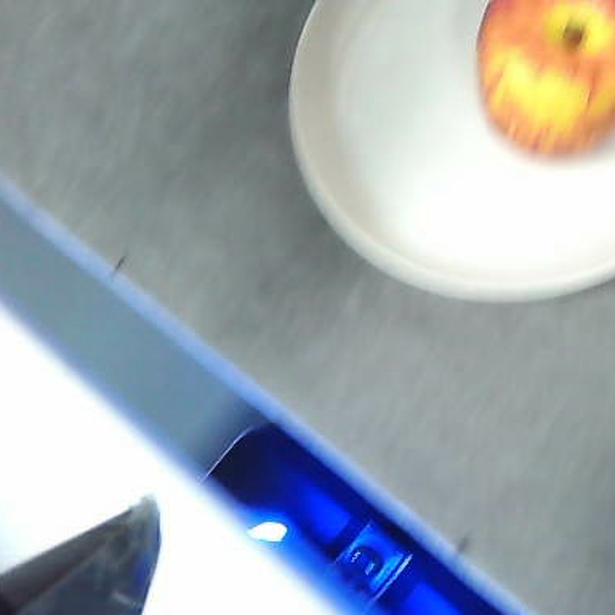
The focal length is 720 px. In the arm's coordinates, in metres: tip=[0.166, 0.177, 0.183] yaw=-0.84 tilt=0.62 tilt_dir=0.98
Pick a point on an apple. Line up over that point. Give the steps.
Apple: pixel (566, 64)
Spot straight below the gripper: (482, 539)
Offset right in the picture ≈ 0.038 m
Offset up in the picture ≈ 0.166 m
Picture right, in the arm's axes = (cos(yaw), sin(yaw)) = (cos(-0.84), sin(-0.84)) = (0.667, -0.745)
Picture up, in the arm's axes = (-sin(yaw), cos(yaw)) = (0.745, 0.667)
Move = offset right * picture right + offset up * picture up = 0.038 * (0.667, -0.745) + 0.166 * (0.745, 0.667) = (0.149, 0.082) m
Target = tip + move = (0.166, 0.177) + (0.149, 0.082) = (0.315, 0.259) m
Length of the move = sqrt(0.149^2 + 0.082^2) = 0.170 m
Already lined up (within 0.02 m)? 0.170 >= 0.02, so no
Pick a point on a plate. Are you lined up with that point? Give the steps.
Plate: pixel (466, 217)
Spot straight below the gripper: (482, 539)
Offset right in the picture ≈ -0.004 m
Offset up in the picture ≈ 0.142 m
Picture right, in the arm's axes = (cos(yaw), sin(yaw)) = (cos(-0.84), sin(-0.84)) = (0.667, -0.745)
Picture up, in the arm's axes = (-sin(yaw), cos(yaw)) = (0.745, 0.667)
Move = offset right * picture right + offset up * picture up = -0.004 * (0.667, -0.745) + 0.142 * (0.745, 0.667) = (0.103, 0.098) m
Target = tip + move = (0.166, 0.177) + (0.103, 0.098) = (0.269, 0.275) m
Length of the move = sqrt(0.103^2 + 0.098^2) = 0.142 m
Lined up (within 0.02 m)? 0.142 >= 0.02, so no
